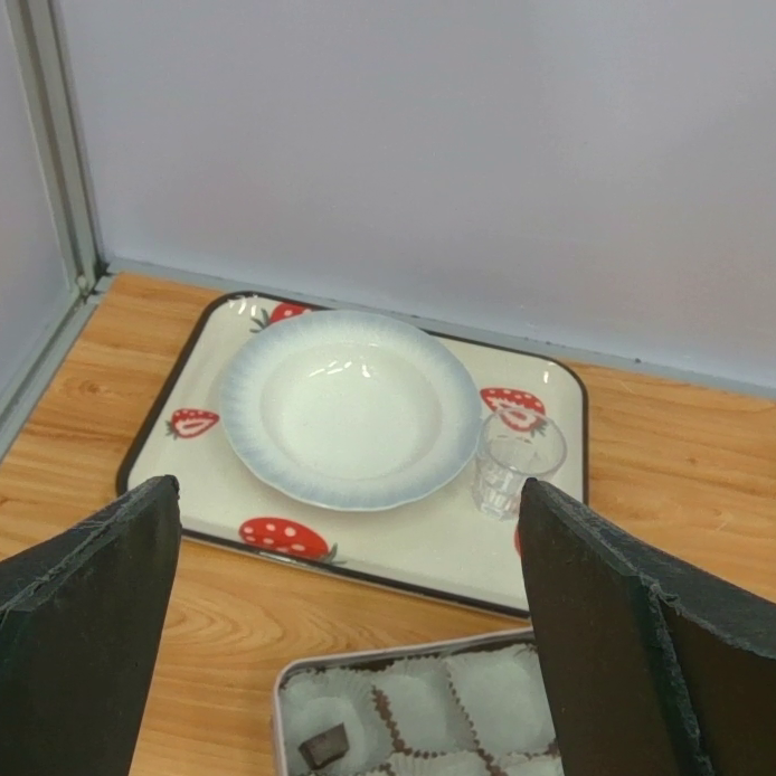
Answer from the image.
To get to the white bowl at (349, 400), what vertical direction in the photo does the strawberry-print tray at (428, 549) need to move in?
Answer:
Up.
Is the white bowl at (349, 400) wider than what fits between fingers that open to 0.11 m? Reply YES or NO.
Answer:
YES.
